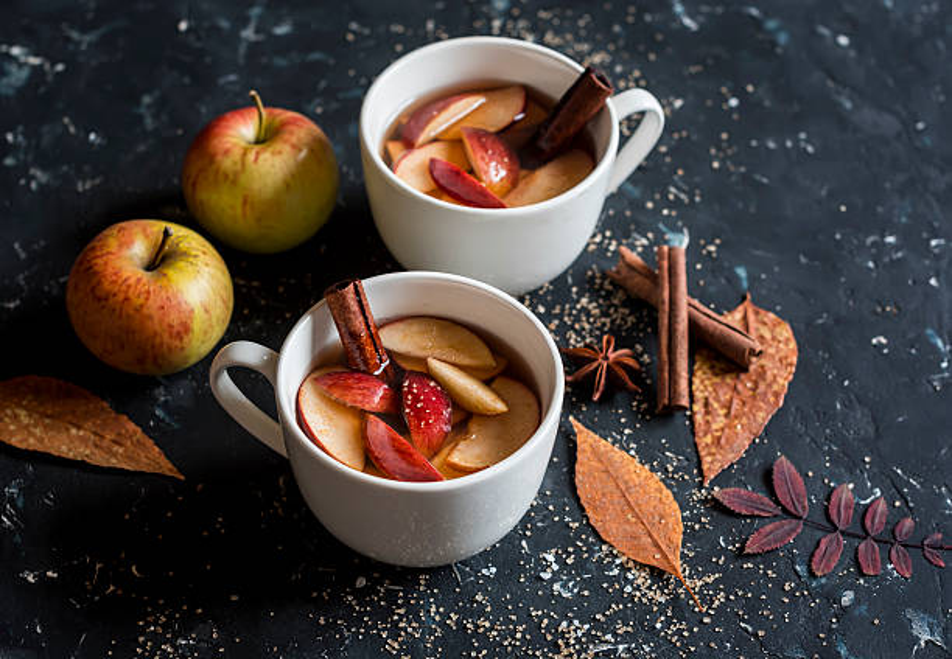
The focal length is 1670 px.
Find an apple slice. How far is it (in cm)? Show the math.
Pixel: (436, 341)
Opposite edges: (380, 328), (495, 359)
Apparent size = √((495 - 380)² + (359 - 328)²) = 119 px
Physical size ≈ 4.7 cm
Distance from the camera = focal length · physical size / apparent size = 1670 · 4.7 / 119 = 66.0 cm
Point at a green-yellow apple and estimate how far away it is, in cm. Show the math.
Pixel: (150, 297)
Opposite edges: (67, 289), (232, 303)
Apparent size = √((232 - 67)² + (303 - 289)²) = 166 px
Physical size ≈ 6.7 cm
Distance from the camera = focal length · physical size / apparent size = 1670 · 6.7 / 166 = 67.4 cm
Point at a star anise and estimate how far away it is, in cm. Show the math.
Pixel: (604, 366)
Opposite edges: (562, 350), (640, 369)
Apparent size = √((640 - 562)² + (369 - 350)²) = 80 px
Physical size ≈ 3.3 cm
Distance from the camera = focal length · physical size / apparent size = 1670 · 3.3 / 80 = 68.9 cm
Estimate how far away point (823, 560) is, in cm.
65.1
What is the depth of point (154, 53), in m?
0.81
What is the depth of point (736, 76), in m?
0.82
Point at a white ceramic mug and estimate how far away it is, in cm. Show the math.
Pixel: (400, 502)
Opposite edges: (210, 375), (546, 465)
Apparent size = √((546 - 210)² + (465 - 375)²) = 348 px
Physical size ≈ 12.8 cm
Distance from the camera = focal length · physical size / apparent size = 1670 · 12.8 / 348 = 61.4 cm
